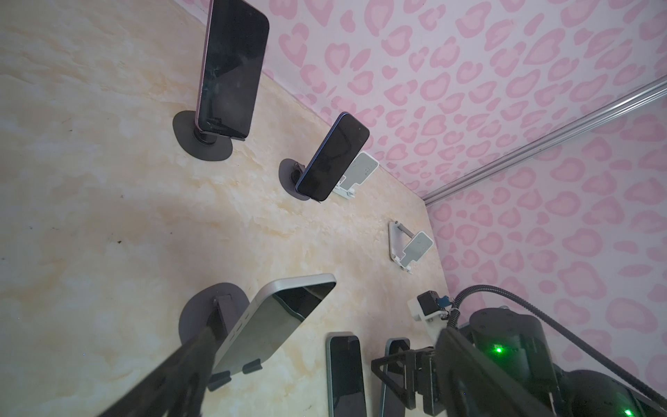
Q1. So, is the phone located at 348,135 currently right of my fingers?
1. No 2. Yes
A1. 2. Yes

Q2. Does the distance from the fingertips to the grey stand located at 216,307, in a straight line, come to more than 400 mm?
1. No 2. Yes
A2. 1. No

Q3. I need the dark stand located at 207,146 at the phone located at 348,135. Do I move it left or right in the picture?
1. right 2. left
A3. 1. right

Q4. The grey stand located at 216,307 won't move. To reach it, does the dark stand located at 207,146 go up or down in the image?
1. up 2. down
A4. 2. down

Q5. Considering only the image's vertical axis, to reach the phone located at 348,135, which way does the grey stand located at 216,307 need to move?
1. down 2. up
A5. 2. up

